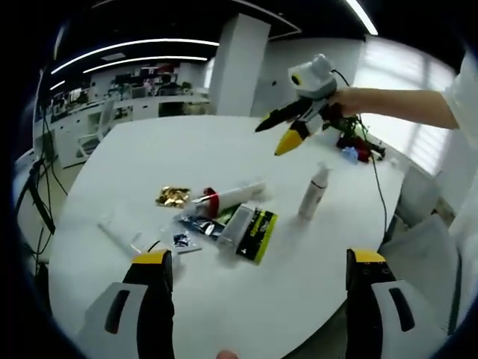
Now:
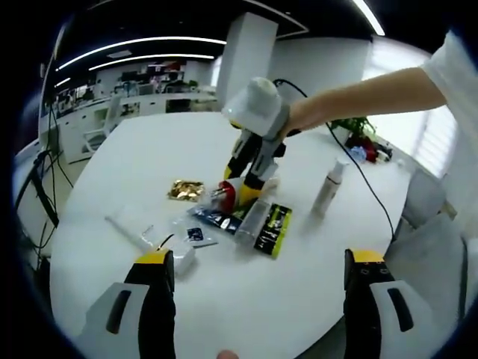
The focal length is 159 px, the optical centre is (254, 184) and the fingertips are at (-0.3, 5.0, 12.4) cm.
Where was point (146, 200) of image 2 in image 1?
[136, 207]
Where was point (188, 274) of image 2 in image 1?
[176, 278]
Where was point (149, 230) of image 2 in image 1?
[137, 238]
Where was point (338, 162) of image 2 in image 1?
[323, 167]
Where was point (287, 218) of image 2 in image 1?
[271, 223]
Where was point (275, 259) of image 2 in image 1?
[259, 265]
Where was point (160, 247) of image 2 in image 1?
[147, 253]
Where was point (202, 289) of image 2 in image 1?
[188, 292]
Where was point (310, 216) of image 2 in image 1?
[295, 220]
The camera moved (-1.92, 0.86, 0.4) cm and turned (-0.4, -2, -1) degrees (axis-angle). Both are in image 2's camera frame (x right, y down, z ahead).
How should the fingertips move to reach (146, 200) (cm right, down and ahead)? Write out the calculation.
Match in image 1: (136, 207)
Lens distortion: too large to triangulate
Depth by eye ≈ 24.5 cm
Right of the camera ≈ -20.0 cm
Down from the camera ≈ 3.0 cm
Offset = (right, down, depth) - fingertips = (-20.0, 3.0, 24.5) - (-0.3, 5.0, 12.4) = (-19.7, -2.0, 12.1) cm
Would the fingertips close on that exact spot? no
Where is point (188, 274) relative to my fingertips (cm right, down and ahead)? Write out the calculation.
Match in image 1: (176, 278)
Lens distortion: too large to triangulate
Depth by eye ≈ 16.4 cm
Right of the camera ≈ -8.3 cm
Down from the camera ≈ 11.2 cm
Offset = (right, down, depth) - fingertips = (-8.3, 11.2, 16.4) - (-0.3, 5.0, 12.4) = (-8.0, 6.2, 4.0) cm
Would the fingertips close on that exact spot? no
